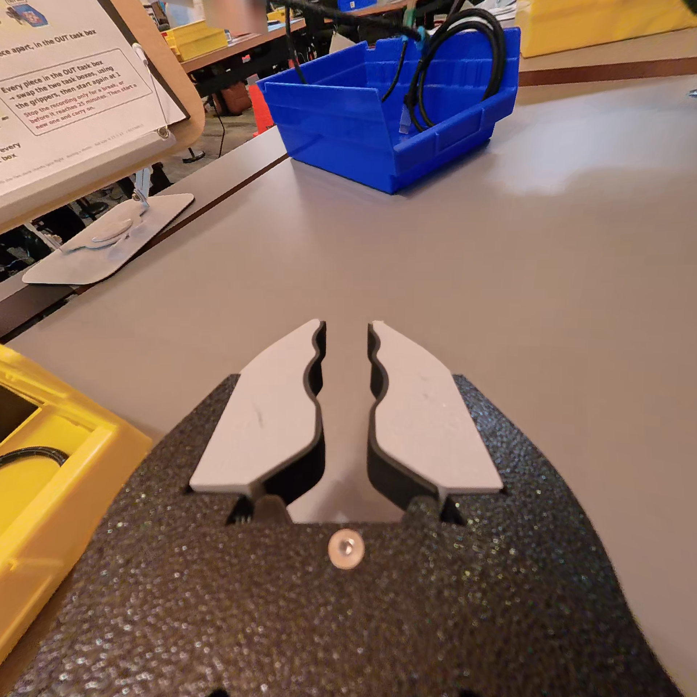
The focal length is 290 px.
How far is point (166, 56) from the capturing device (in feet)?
1.12

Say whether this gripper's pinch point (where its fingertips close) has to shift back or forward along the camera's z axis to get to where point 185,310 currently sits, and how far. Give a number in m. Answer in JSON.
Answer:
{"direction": "forward", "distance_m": 0.149}

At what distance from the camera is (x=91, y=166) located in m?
0.30

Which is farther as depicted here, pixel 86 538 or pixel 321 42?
pixel 321 42

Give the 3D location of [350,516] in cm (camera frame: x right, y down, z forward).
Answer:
(0.1, 8.8, 15.3)

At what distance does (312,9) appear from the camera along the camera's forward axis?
0.36 meters

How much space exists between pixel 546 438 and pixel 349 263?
21.5 centimetres

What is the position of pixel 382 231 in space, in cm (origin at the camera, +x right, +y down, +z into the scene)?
(3.6, -12.6, 31.4)

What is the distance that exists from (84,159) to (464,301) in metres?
0.40

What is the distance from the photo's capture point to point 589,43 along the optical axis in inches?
20.52

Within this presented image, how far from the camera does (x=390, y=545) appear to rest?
49 millimetres

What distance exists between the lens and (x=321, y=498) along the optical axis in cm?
16.1

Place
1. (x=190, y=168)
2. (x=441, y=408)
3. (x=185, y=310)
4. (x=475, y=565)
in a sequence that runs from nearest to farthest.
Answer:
(x=475, y=565), (x=441, y=408), (x=185, y=310), (x=190, y=168)

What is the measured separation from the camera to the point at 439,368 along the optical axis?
3.80 inches

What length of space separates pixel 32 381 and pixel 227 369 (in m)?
0.11

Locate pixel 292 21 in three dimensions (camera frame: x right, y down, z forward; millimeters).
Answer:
(-334, -1947, 1742)

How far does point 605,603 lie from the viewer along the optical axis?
0.05m

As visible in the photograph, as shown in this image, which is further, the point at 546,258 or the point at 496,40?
the point at 496,40

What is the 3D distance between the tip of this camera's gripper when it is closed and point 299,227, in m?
0.26

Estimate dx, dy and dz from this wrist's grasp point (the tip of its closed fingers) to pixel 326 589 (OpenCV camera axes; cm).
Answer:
(-0.3, 4.7, -9.9)

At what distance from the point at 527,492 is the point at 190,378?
9.37 inches

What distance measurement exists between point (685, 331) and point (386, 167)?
0.29 meters

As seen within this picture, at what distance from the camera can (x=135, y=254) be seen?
392 millimetres

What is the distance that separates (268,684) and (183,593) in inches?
0.68

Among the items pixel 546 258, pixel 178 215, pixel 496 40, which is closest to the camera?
pixel 546 258

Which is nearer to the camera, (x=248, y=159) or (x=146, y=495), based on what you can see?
(x=146, y=495)

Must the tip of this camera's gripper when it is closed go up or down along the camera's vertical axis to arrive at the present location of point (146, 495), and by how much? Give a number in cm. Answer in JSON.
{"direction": "down", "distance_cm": 4.1}
